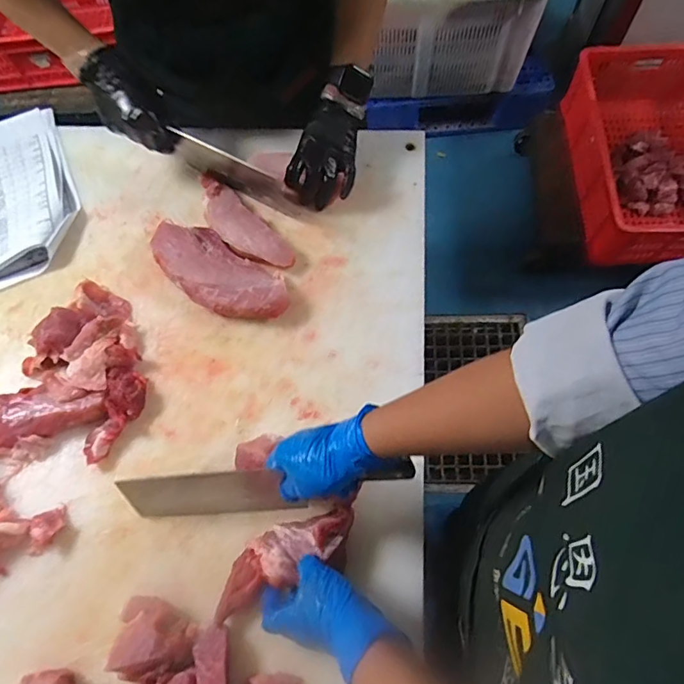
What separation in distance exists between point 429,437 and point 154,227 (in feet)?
1.710

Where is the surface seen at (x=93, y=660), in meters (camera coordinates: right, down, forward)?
(-0.257, 0.329, 0.512)

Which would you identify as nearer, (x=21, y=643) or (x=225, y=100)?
(x=21, y=643)

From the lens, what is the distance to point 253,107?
743 millimetres

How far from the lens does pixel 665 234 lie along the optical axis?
1084 millimetres

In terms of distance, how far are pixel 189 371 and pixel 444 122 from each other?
1.291 meters

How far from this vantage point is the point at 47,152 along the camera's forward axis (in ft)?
2.447

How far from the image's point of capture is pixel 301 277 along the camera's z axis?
668 millimetres

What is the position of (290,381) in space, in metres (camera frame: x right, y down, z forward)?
(-0.064, 0.049, 0.612)

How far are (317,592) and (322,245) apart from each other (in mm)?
432

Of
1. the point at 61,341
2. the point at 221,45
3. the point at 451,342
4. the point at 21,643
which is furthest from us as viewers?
the point at 451,342

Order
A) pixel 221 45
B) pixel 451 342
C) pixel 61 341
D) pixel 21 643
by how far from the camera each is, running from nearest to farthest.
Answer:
pixel 21 643 → pixel 61 341 → pixel 221 45 → pixel 451 342

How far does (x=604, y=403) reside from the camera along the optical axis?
1.005ft

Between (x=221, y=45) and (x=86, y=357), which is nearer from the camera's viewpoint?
(x=86, y=357)

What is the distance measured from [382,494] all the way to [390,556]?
0.066 meters

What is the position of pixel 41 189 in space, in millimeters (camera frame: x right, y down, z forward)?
(-434, -220, 714)

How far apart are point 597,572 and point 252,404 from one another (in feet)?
1.458

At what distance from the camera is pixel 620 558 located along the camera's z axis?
8.56 inches

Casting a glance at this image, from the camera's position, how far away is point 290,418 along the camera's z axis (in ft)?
1.954

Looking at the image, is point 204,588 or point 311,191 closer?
point 204,588

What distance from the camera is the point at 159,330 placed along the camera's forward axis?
25.54 inches

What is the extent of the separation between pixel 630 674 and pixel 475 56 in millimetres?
1427

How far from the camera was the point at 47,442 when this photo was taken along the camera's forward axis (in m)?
0.586
